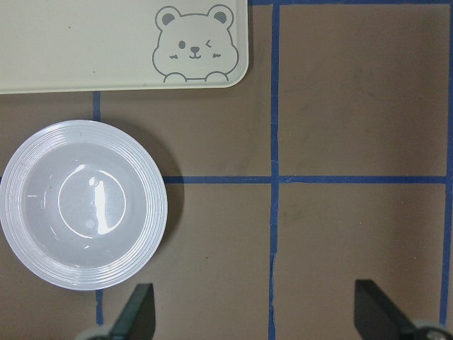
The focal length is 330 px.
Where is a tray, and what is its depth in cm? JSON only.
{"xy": [64, 45], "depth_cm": 43.9}
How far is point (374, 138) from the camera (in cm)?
44.2
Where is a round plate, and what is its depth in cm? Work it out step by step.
Location: (83, 196)
Edge pixels: (83, 120), (83, 290)
Apparent size = 290 - 120 = 170 px
True size ≈ 22.4 cm
Distance from the camera = focal length · true size / apparent size = 330 · 22.4 / 170 = 43.5 cm
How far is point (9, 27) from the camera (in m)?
0.44
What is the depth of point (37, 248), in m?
0.43
